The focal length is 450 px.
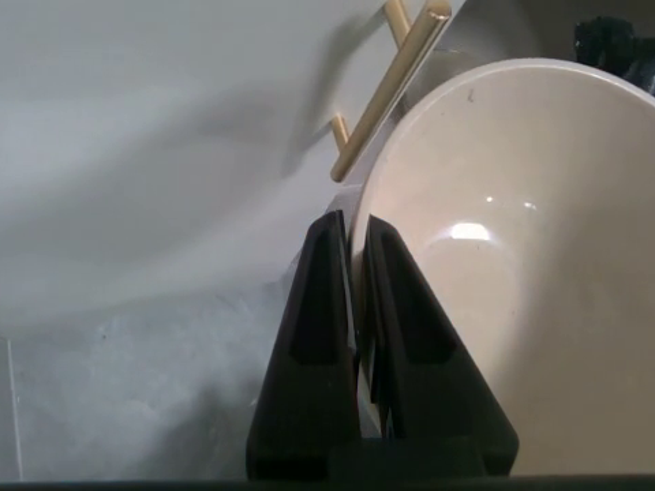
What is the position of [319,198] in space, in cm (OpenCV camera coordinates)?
(-0.7, -4.4, 41.9)

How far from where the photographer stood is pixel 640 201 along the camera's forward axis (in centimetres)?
16.9

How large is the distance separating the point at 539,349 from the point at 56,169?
25.4cm

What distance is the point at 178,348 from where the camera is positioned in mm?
743

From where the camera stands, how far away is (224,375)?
756mm

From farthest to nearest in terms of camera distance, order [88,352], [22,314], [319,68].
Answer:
1. [88,352]
2. [22,314]
3. [319,68]

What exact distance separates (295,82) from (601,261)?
0.167 metres

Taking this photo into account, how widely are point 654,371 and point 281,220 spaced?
332mm

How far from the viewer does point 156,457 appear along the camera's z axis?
2.283 feet

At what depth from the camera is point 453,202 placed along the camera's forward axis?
170 mm

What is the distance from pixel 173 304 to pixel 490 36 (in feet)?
2.076

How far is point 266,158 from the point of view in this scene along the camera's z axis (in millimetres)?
306

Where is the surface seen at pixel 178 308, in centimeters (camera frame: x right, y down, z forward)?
(-25.7, 10.9, 75.8)

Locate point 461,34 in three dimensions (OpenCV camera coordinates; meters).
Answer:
(0.176, -0.276, 0.588)

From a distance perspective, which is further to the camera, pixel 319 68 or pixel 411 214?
pixel 319 68

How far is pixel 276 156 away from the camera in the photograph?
308 millimetres

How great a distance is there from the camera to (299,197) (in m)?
0.396

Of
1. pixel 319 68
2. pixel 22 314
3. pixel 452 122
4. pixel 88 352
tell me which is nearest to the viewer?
pixel 452 122

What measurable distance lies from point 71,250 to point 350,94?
0.249 metres

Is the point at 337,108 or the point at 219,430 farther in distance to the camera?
the point at 219,430

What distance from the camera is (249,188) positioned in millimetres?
345

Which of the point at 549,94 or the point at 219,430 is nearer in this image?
the point at 549,94

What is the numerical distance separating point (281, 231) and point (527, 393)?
0.342 m
